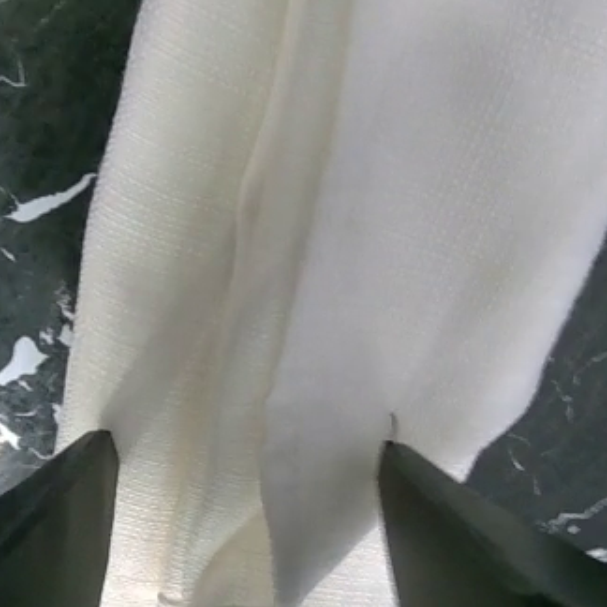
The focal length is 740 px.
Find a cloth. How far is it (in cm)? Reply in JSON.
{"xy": [390, 113], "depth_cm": 11.5}
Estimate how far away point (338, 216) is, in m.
0.12
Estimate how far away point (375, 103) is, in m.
0.12
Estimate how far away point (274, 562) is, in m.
0.15
